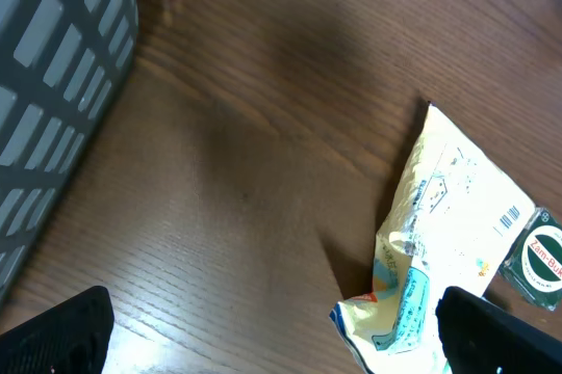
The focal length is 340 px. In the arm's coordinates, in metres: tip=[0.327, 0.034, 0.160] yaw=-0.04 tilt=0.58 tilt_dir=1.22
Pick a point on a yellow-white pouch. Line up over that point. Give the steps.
Yellow-white pouch: at (462, 208)
Going straight down, the gripper lands at: (227, 250)
Error right in the image ≈ 0.168 m
Error up in the image ≈ 0.034 m
Image right, in the arm's axes = (cos(yaw), sin(yaw)) = (cos(-0.04), sin(-0.04)) = (0.999, -0.040)
Image up, in the arm's axes = (-sin(yaw), cos(yaw)) = (0.040, 0.999)
Move = error right × image right + error up × image up = 0.168 × (0.999, -0.040) + 0.034 × (0.040, 0.999) = (0.169, 0.027) m
Target = tip + move = (0.327, 0.034) + (0.169, 0.027) = (0.496, 0.061) m
Length of the move = √(0.169² + 0.027²) = 0.171 m
Lined up already (within 0.02 m)? 0.171 ≥ 0.02, so no
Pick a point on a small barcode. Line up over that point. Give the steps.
Small barcode: at (509, 218)
Going straight down, the gripper lands at: (227, 250)
Error right in the image ≈ 0.216 m
Error up in the image ≈ 0.027 m
Image right, in the arm's axes = (cos(yaw), sin(yaw)) = (cos(-0.04), sin(-0.04)) = (0.999, -0.040)
Image up, in the arm's axes = (-sin(yaw), cos(yaw)) = (0.040, 0.999)
Move = error right × image right + error up × image up = 0.216 × (0.999, -0.040) + 0.027 × (0.040, 0.999) = (0.217, 0.018) m
Target = tip + move = (0.327, 0.034) + (0.217, 0.018) = (0.544, 0.052) m
Length of the move = √(0.217² + 0.018²) = 0.218 m
Lined up already (within 0.02 m)? 0.218 ≥ 0.02, so no
